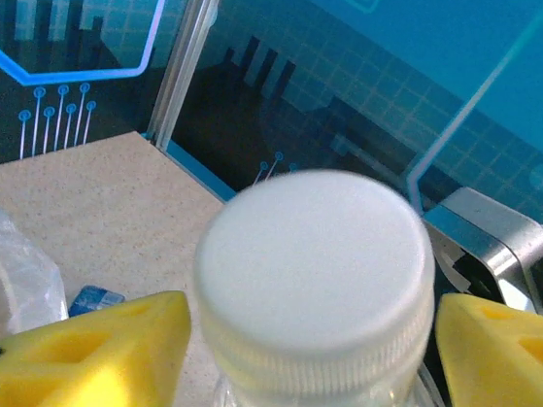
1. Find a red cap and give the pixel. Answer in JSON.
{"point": null}
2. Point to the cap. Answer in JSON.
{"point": [313, 242]}
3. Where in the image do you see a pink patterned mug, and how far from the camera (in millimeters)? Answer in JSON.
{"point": null, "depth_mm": null}
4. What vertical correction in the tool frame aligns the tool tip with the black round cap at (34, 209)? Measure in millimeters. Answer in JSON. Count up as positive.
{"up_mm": null}
